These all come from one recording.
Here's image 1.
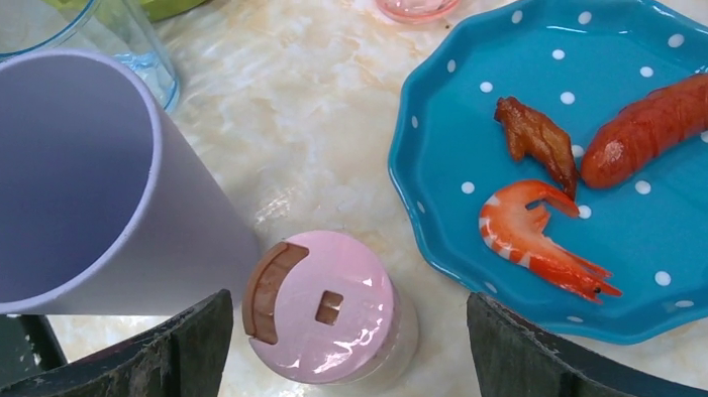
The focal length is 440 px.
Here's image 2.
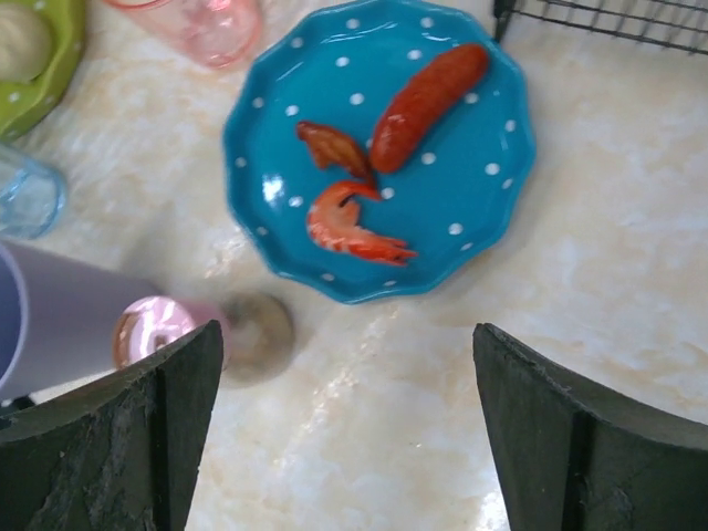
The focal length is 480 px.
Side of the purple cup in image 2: left.
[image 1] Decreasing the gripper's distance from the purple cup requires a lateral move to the left.
